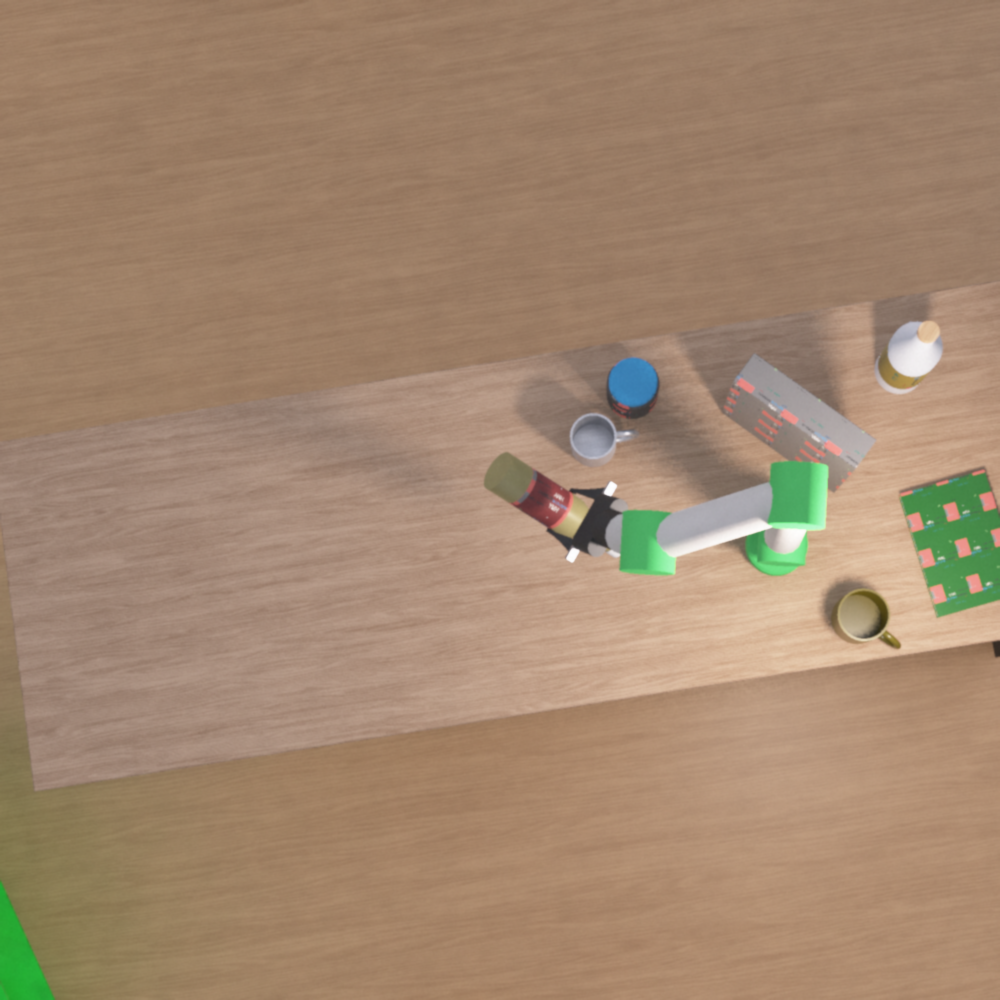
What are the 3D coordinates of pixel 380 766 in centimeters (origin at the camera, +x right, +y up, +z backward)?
(-23.5, -52.5, -411.0)

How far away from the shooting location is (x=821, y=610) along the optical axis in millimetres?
3236

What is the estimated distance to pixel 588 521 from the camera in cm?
286.0

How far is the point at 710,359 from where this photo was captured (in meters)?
3.292

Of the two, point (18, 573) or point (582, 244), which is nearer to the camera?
point (18, 573)

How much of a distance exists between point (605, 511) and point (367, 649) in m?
0.602

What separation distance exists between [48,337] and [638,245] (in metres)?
1.212

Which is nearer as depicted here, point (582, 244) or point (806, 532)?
point (806, 532)

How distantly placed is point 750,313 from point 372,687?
1344 millimetres

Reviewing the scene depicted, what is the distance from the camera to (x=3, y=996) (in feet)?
12.501

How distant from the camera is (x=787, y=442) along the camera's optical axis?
3142mm

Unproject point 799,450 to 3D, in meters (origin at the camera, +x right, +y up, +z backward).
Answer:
(0.450, 0.074, -3.136)

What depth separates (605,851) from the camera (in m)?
4.070

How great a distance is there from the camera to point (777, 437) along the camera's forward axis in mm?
3159

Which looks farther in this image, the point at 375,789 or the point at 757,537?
the point at 375,789

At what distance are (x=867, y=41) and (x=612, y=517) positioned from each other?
183.9cm

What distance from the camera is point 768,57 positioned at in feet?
13.945
